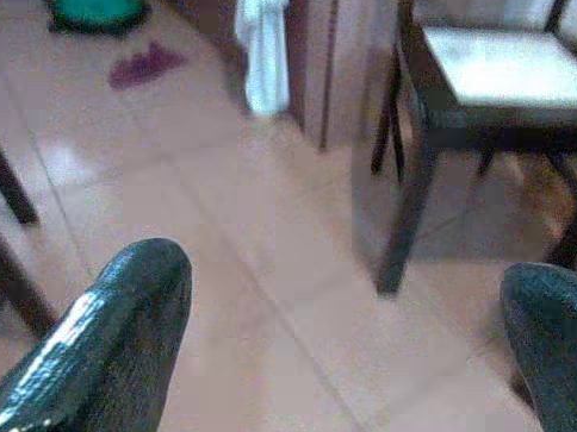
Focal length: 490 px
Point column 336, row 377 is how far from the camera (centimetres)? Digits only.
84.8
What is the distance between the camera and point column 23, row 273 (centimetres)? Digits only.
77.2
In terms of distance to the camera, which is greater: point column 548, row 14 or point column 182, row 290?
point column 548, row 14
For this image, is point column 454, row 83 less than 40 cm away from the camera?
No.
How far from the camera would you say point column 575, row 216 is (centimetres)? Digits only.
87.6
